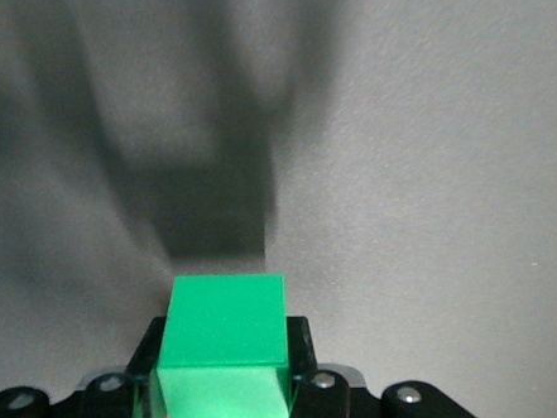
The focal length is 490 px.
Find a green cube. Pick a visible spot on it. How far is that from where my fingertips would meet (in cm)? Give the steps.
Where the fingertips would meet: pixel (230, 366), depth ≈ 16.4 cm
Green cube: pixel (222, 368), depth ≈ 12.8 cm
Forward = object depth − fingertip depth = 12.8 − 16.4 = -3.6 cm
Right of the fingertips ≈ 0.0 cm
Down from the fingertips ≈ -1.3 cm
Straight-line distance = √(forward² + right² + down²) = √((-3.6)² + 0.0² + (-1.3)²) = 3.8 cm
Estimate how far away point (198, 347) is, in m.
0.132
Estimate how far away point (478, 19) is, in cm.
13.3
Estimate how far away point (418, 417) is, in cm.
10.2
